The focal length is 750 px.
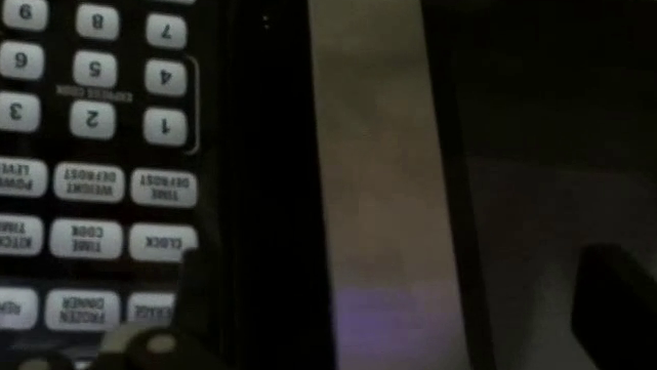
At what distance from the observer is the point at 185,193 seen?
0.193 meters

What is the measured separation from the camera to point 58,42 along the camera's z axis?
197 mm

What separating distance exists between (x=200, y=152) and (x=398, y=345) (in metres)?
0.076

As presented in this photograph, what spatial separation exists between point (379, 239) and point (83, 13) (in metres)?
0.104

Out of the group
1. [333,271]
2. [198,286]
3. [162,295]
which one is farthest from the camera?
[162,295]

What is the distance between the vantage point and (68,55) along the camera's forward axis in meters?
0.196

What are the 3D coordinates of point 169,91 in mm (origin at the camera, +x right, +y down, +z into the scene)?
(-43, -25, 203)

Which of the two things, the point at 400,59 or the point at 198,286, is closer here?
the point at 198,286

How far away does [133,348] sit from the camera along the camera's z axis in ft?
0.372

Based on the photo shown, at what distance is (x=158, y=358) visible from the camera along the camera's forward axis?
111mm

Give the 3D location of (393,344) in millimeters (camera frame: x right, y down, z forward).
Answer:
(13, 34, 159)

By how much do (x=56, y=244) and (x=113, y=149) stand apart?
0.029m

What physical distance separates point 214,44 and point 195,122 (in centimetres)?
2.6

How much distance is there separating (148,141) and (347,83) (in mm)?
55

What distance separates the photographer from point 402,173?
17.8 cm

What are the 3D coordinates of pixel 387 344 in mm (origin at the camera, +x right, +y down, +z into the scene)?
(12, 34, 159)

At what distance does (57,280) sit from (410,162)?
8.8 centimetres

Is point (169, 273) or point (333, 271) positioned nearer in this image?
point (333, 271)

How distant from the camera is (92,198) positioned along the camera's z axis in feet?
0.602

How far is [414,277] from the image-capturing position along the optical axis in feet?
0.552

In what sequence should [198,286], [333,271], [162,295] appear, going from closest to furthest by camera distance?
1. [198,286]
2. [333,271]
3. [162,295]

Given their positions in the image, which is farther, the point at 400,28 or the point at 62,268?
the point at 400,28

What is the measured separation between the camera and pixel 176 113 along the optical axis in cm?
20.1
